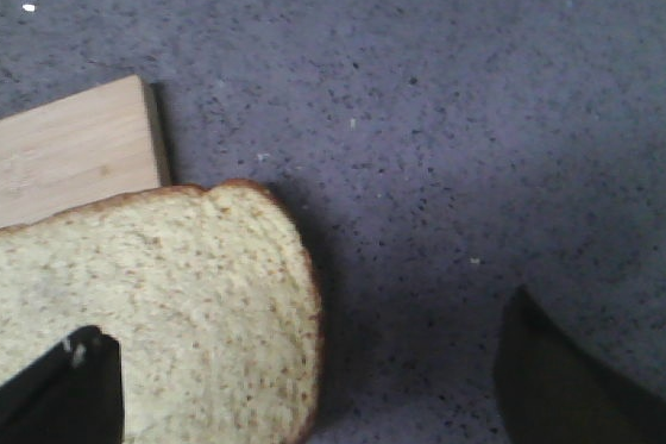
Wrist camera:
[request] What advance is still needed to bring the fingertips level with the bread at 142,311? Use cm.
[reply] 9.0 cm ahead.
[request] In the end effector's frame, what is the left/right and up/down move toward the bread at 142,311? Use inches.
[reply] Move the gripper 2.3 in left and 1.7 in down.
